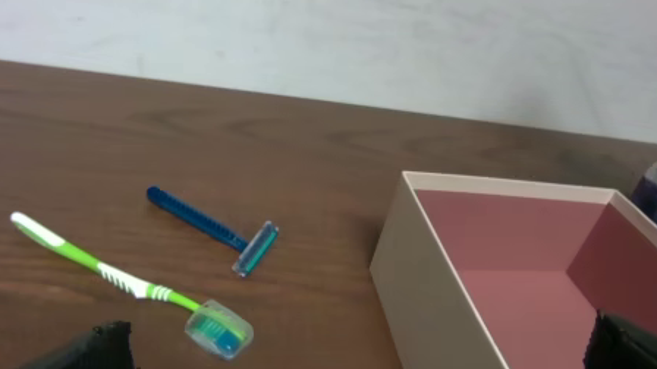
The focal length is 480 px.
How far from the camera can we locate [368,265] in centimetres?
38.2

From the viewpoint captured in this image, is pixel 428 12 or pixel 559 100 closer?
pixel 428 12

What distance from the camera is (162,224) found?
0.377m

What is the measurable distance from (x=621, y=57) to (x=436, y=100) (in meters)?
0.283

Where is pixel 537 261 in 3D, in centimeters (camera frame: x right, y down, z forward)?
(18.5, 6.8, 41.3)

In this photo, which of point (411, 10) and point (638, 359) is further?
point (411, 10)

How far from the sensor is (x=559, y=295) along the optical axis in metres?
0.394

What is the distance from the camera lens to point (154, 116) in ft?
1.686

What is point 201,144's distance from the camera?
0.485 meters

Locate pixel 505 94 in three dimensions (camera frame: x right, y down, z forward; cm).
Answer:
(25.6, -13.1, 67.4)

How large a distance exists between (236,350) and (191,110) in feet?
1.061

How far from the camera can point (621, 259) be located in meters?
0.358

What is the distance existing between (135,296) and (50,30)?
0.378 metres

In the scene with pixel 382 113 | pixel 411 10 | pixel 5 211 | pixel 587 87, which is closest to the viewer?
pixel 5 211

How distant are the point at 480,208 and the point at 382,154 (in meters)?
0.195

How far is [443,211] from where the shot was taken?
361 millimetres

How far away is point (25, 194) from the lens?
1.232 ft

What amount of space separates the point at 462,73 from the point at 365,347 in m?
0.449

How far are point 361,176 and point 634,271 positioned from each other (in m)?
0.257

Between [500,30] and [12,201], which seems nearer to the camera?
[12,201]

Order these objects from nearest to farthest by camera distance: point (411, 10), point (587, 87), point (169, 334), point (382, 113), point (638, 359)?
point (638, 359) < point (169, 334) < point (411, 10) < point (382, 113) < point (587, 87)

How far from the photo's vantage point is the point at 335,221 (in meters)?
0.424

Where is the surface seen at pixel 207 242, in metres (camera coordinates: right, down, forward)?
(-0.092, 0.044, 0.371)
